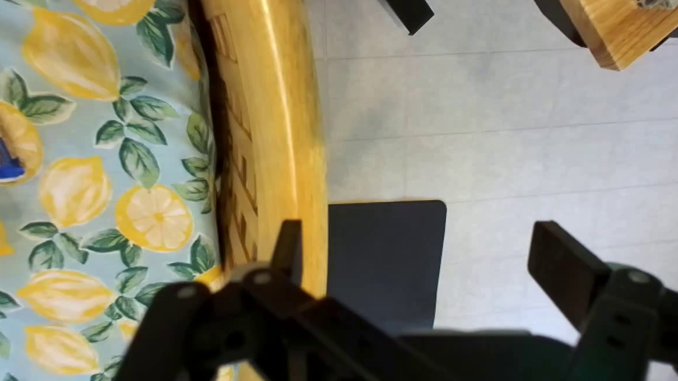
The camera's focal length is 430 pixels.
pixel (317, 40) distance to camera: 1.12 m
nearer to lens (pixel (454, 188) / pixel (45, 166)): pixel (45, 166)
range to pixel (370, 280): 1.44 m
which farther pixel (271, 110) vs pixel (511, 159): pixel (511, 159)
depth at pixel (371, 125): 1.22 m
